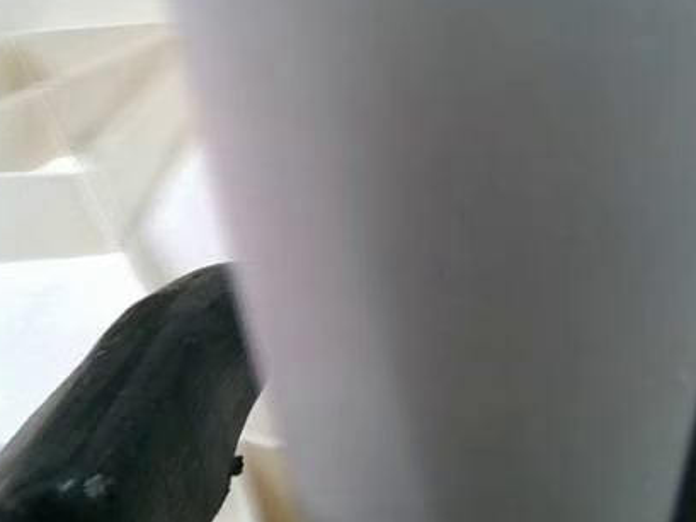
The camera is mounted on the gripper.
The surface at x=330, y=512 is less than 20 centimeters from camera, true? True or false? True.
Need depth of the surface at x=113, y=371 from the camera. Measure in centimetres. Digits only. 6.9
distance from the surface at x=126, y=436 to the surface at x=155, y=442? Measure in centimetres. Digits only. 0.3
